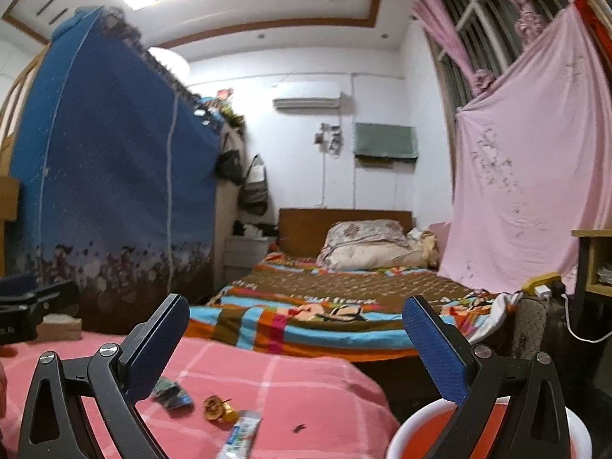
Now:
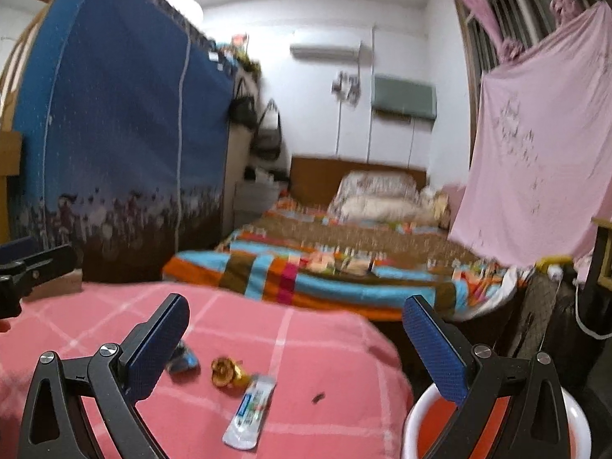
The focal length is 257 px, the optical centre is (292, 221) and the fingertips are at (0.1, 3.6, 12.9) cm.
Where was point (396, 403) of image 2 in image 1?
[374, 432]
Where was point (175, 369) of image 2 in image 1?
[171, 406]
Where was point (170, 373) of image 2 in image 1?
[167, 409]
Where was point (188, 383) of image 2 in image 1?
[183, 418]
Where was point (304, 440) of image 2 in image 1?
out of view
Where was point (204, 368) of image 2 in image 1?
[197, 405]
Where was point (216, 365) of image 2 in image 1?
[208, 403]
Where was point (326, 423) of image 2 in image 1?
[307, 449]
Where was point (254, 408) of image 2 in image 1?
[242, 437]
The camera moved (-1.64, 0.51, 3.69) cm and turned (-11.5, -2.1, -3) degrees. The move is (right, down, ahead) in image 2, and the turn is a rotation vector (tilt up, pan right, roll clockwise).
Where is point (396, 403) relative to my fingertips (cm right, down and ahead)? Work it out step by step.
Same point in image 1: (374, 432)
Lens distortion: too large to triangulate
Estimated depth ≈ 17.9 cm
Right of the camera ≈ 9.6 cm
Down from the camera ≈ 16.9 cm
From the fingertips = (right, down, depth) - fingertips = (9.6, 16.9, 17.9) - (0.1, 3.6, 12.9) = (9.5, 13.3, 5.0) cm
If I closed now, would that point be between the fingertips? no
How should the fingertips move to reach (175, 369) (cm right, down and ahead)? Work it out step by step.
Same point in image 1: (171, 406)
Lens distortion: too large to triangulate
Estimated depth ≈ 17.6 cm
Right of the camera ≈ -10.0 cm
Down from the camera ≈ 12.7 cm
From the fingertips = (right, down, depth) - fingertips = (-10.0, 12.7, 17.6) - (0.1, 3.6, 12.9) = (-10.1, 9.1, 4.7) cm
If I closed now, would that point be between the fingertips? no
